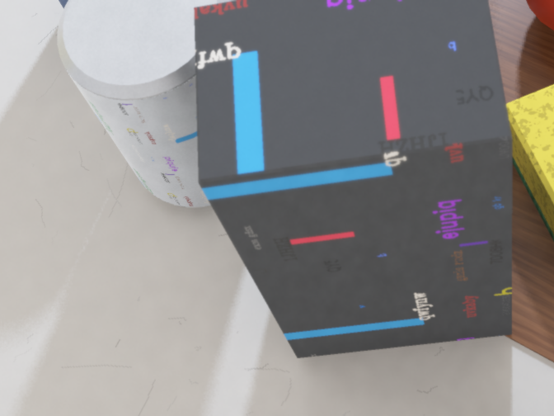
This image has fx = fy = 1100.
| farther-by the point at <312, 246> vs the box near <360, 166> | 51 mm |
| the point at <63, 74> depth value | 583 mm |
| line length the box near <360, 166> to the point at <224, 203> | 46 mm |
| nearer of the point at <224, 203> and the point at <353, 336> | the point at <224, 203> |
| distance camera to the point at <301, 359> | 490 mm |
